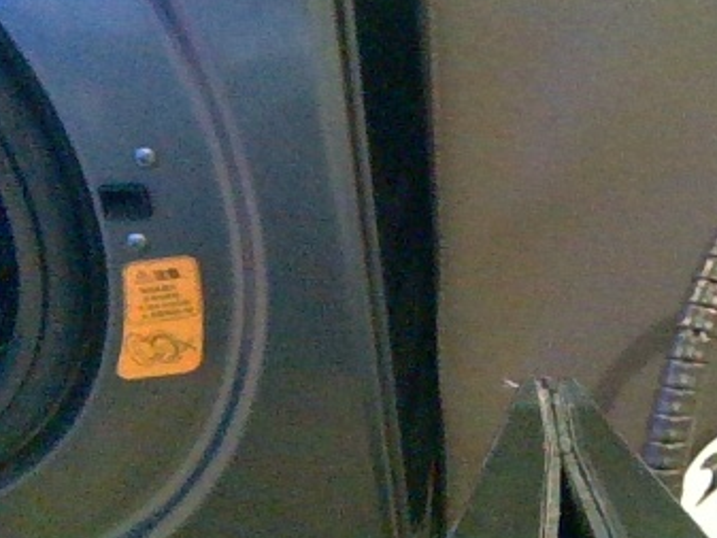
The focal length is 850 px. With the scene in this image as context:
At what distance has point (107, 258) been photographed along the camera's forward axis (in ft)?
1.157

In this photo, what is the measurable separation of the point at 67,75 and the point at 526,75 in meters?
0.164

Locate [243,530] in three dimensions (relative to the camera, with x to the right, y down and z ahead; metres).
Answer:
(-0.054, 0.127, 0.431)

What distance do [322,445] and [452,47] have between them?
0.619 ft

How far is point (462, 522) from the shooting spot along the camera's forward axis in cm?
7.5

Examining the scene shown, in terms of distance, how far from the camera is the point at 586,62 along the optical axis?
30.1cm

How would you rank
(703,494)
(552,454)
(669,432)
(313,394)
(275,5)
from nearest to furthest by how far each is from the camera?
(552,454)
(669,432)
(703,494)
(275,5)
(313,394)

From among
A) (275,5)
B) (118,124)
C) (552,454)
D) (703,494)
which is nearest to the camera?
(552,454)

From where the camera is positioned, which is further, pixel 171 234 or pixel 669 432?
pixel 171 234

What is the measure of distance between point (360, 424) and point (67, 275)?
0.138 meters

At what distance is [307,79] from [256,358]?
130mm

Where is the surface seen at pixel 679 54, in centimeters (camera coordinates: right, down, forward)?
(11.7, -7.8, 29.3)

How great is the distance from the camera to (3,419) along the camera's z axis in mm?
417

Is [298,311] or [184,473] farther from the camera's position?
[184,473]

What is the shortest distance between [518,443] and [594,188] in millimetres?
261

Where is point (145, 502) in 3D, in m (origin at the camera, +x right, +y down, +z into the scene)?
(-0.101, 0.112, 0.431)

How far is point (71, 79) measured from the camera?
305mm

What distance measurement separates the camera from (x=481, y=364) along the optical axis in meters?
0.392

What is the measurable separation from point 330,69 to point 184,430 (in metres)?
0.192

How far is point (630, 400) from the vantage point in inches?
15.47

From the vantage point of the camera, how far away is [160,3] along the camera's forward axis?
0.283 meters

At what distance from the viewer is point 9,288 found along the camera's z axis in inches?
15.72

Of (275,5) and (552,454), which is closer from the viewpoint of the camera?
(552,454)
